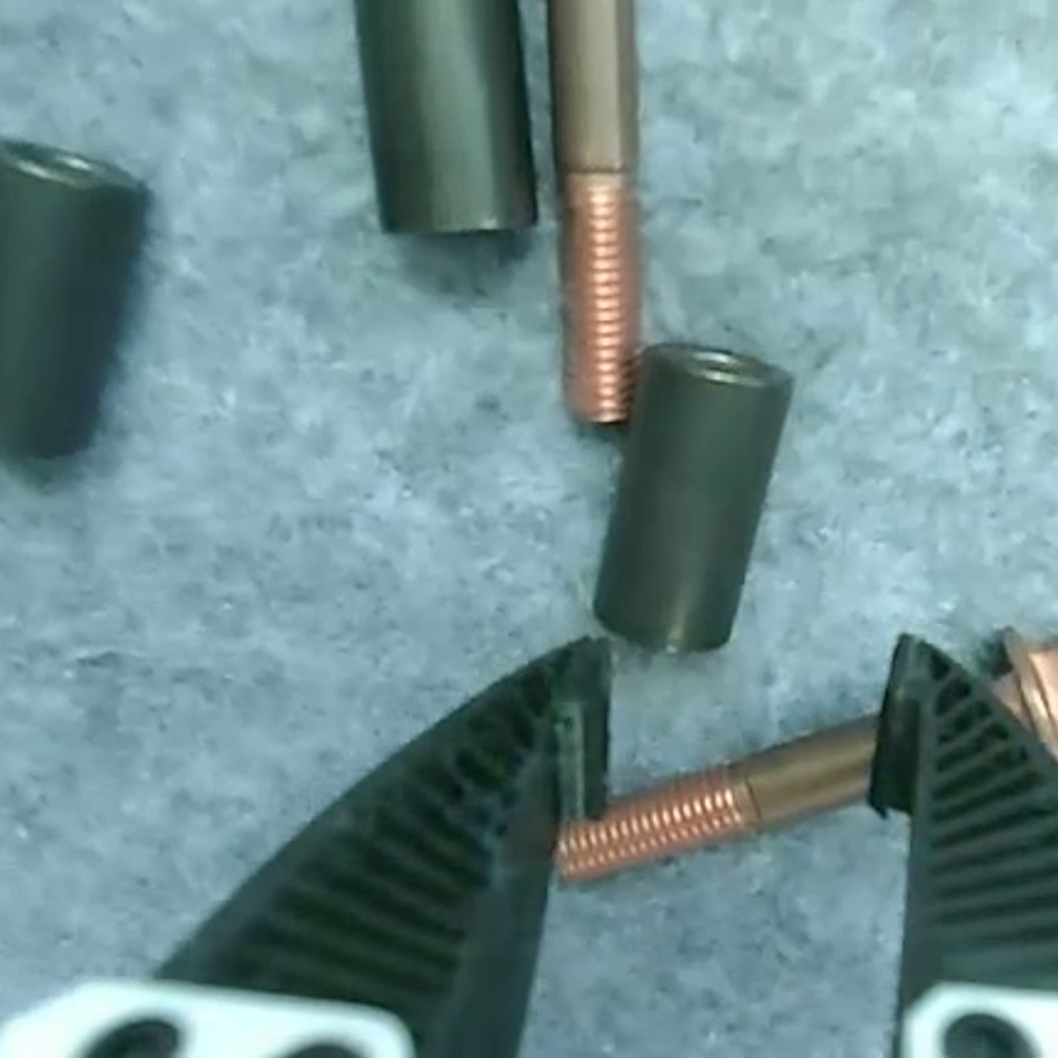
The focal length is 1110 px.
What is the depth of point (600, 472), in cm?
14.1
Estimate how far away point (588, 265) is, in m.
0.127
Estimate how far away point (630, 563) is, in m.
0.129
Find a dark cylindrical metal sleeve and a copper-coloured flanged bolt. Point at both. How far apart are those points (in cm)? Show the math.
Dark cylindrical metal sleeve: pixel (691, 496), depth ≈ 12.6 cm
Copper-coloured flanged bolt: pixel (790, 778), depth ≈ 14.2 cm
Gap in the image plane ≈ 3.8 cm
Depth gap = 14.2 - 12.6 = 1.6 cm
Distance = √(gap in the image plane² + depth gap²) = √(3.8² + 1.6²) = 4.1 cm
